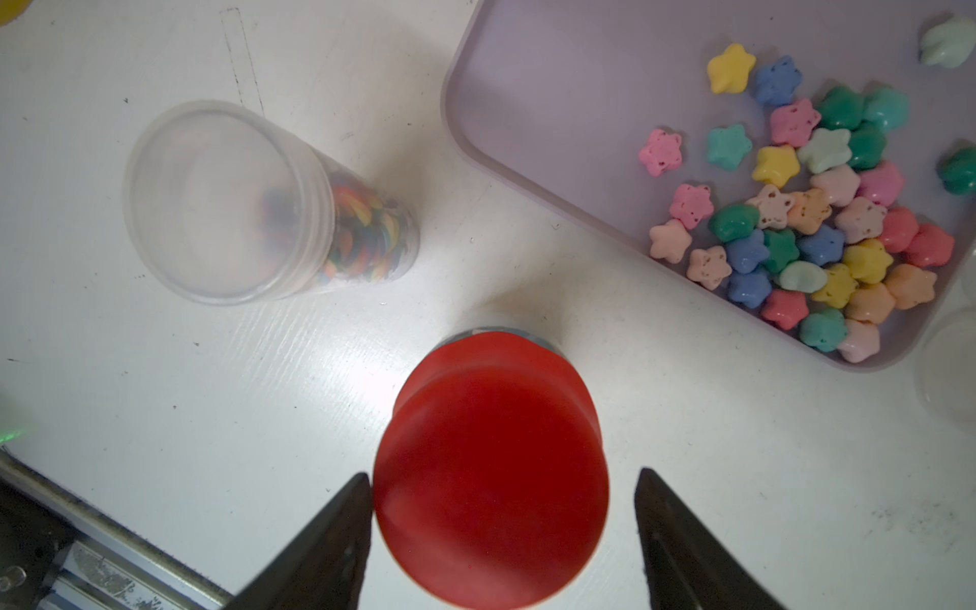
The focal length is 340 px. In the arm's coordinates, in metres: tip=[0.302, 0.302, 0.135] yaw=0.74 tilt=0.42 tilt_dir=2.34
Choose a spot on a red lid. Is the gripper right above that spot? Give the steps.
Red lid: pixel (493, 484)
Spot straight below the gripper: (498, 493)
Offset right in the image ≈ -0.001 m
Offset up in the image ≈ 0.005 m
Image right, in the arm's axes = (cos(yaw), sin(yaw)) = (cos(0.74), sin(0.74)) = (0.738, 0.674)
Image up, in the arm's axes = (-sin(yaw), cos(yaw)) = (-0.674, 0.738)
Move = offset right × image right + offset up × image up = -0.001 × (0.738, 0.674) + 0.005 × (-0.674, 0.738) = (-0.004, 0.003) m
Goal = tip + move = (0.302, 0.302) + (-0.004, 0.003) = (0.298, 0.305) m
Distance to move = √((-0.004)² + 0.003²) = 0.005 m
Lined up (within 0.02 m)? 0.005 < 0.02, so yes
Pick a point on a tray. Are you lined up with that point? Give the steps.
Tray: pixel (567, 74)
Spot straight below the gripper: (498, 493)
Offset right in the image ≈ 0.039 m
Offset up in the image ≈ 0.170 m
Image right, in the arm's axes = (cos(yaw), sin(yaw)) = (cos(0.74), sin(0.74)) = (0.738, 0.674)
Image up, in the arm's axes = (-sin(yaw), cos(yaw)) = (-0.674, 0.738)
Move = offset right × image right + offset up × image up = 0.039 × (0.738, 0.674) + 0.170 × (-0.674, 0.738) = (-0.086, 0.152) m
Goal = tip + move = (0.302, 0.302) + (-0.086, 0.152) = (0.216, 0.454) m
Distance to move = √((-0.086)² + 0.152²) = 0.175 m
Lined up (within 0.02 m)? 0.175 ≥ 0.02, so no
